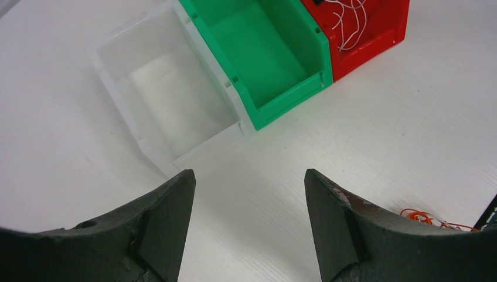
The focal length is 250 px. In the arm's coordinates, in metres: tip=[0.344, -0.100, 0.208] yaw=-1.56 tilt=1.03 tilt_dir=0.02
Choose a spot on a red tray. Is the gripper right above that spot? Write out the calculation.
Red tray: at (384, 33)
Where the gripper would land: (253, 176)
Gap right in the picture ≈ 0.174 m
Gap up in the picture ≈ 0.183 m
Picture right, in the arm's axes = (cos(yaw), sin(yaw)) = (cos(-1.56), sin(-1.56)) = (0.011, -1.000)
Picture up, in the arm's axes = (-sin(yaw), cos(yaw)) = (1.000, 0.011)
Move = gap right × picture right + gap up × picture up = 0.174 × (0.011, -1.000) + 0.183 × (1.000, 0.011) = (0.185, -0.172) m
New position = tip + move = (0.344, -0.100) + (0.185, -0.172) = (0.529, -0.272) m
Length of the move = √(0.185² + (-0.172)²) = 0.253 m
Lined up (within 0.02 m)? 0.253 ≥ 0.02, so no
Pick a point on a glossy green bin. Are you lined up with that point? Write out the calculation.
Glossy green bin: at (264, 37)
Where the gripper would land: (253, 176)
Gap right in the picture ≈ 0.019 m
Gap up in the picture ≈ 0.200 m
Picture right, in the arm's axes = (cos(yaw), sin(yaw)) = (cos(-1.56), sin(-1.56)) = (0.011, -1.000)
Picture up, in the arm's axes = (-sin(yaw), cos(yaw)) = (1.000, 0.011)
Move = gap right × picture right + gap up × picture up = 0.019 × (0.011, -1.000) + 0.200 × (1.000, 0.011) = (0.200, -0.017) m
New position = tip + move = (0.344, -0.100) + (0.200, -0.017) = (0.544, -0.117) m
Length of the move = √(0.200² + (-0.017)²) = 0.201 m
Lined up (within 0.02 m)? 0.201 ≥ 0.02, so no
